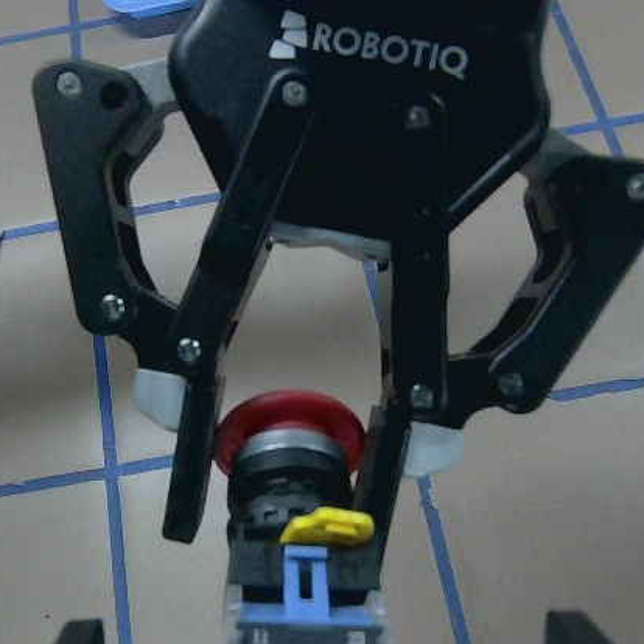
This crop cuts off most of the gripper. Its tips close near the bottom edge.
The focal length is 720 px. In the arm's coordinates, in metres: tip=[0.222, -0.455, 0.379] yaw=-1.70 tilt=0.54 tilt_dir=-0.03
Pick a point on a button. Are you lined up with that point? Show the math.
Button: pixel (302, 601)
Going straight down, the gripper lands at: (321, 639)
Offset right in the image ≈ -0.004 m
Offset up in the image ≈ 0.010 m
Image right, in the arm's axes = (cos(yaw), sin(yaw)) = (cos(-1.70), sin(-1.70)) = (-0.129, -0.992)
Image up, in the arm's axes = (-sin(yaw), cos(yaw)) = (0.992, -0.129)
Move = offset right × image right + offset up × image up = -0.004 × (-0.129, -0.992) + 0.010 × (0.992, -0.129) = (0.010, 0.003) m
Goal = tip + move = (0.222, -0.455) + (0.010, 0.003) = (0.232, -0.452) m
Distance to move = √(0.010² + 0.003²) = 0.010 m
Lined up (within 0.02 m)? 0.010 < 0.02, so yes
